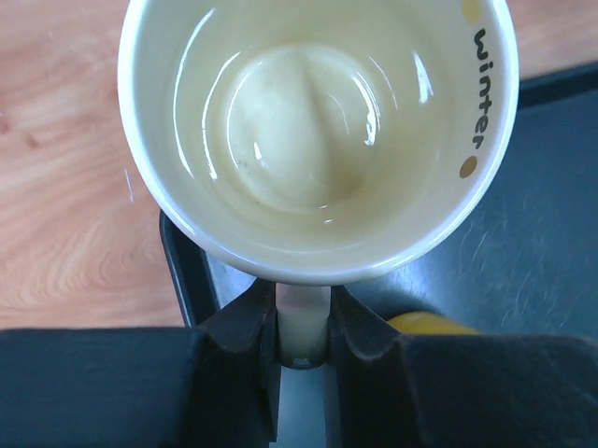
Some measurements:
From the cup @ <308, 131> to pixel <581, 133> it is 22.5 cm.
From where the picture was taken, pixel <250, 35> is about 11.7 cm away.
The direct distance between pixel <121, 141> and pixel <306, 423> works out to 22.0 cm.
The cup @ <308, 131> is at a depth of 12.9 cm.
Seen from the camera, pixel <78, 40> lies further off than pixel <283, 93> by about 10.3 cm.
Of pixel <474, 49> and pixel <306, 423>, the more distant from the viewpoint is pixel <306, 423>.
